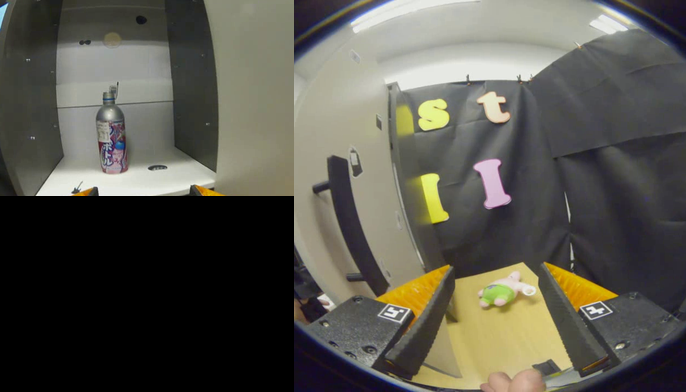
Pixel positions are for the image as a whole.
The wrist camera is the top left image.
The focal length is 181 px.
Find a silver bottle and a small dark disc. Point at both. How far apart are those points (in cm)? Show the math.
Silver bottle: at (112, 135), depth ≈ 36.4 cm
Small dark disc: at (157, 167), depth ≈ 39.0 cm
Difference in the image plane ≈ 12.9 cm
Depth difference = 39.0 - 36.4 = 2.6 cm
Straight-line distance = √(difference in the image plane² + depth difference²) = √(12.9² + 2.6²) = 13.2 cm
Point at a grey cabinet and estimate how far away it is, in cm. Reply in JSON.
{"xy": [28, 91], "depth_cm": 29.1}
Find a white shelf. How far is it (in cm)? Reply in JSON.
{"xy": [126, 185], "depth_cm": 30.7}
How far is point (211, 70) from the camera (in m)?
0.320
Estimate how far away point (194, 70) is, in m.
0.393
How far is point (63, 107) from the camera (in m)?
0.482
